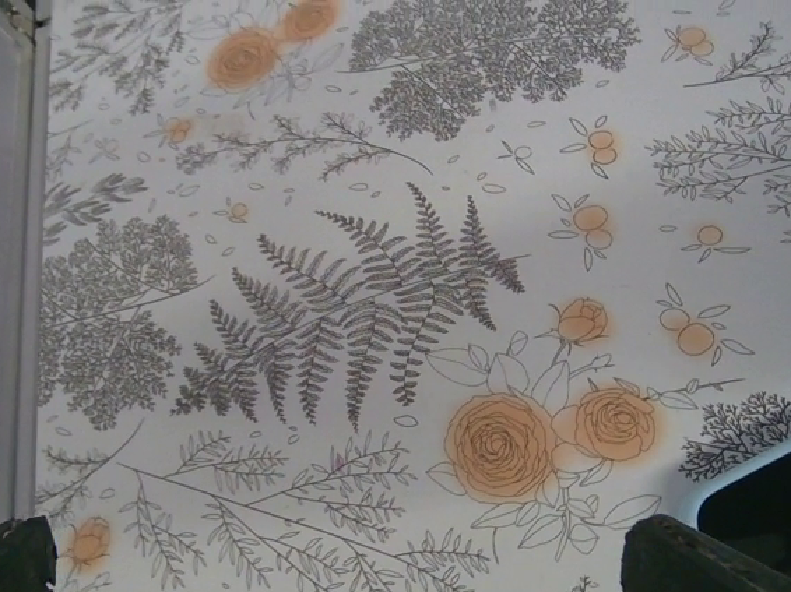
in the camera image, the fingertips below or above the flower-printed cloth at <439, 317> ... below
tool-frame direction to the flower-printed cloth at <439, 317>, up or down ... down
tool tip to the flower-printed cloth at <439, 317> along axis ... 15 centimetres
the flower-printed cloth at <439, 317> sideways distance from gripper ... right 4 centimetres
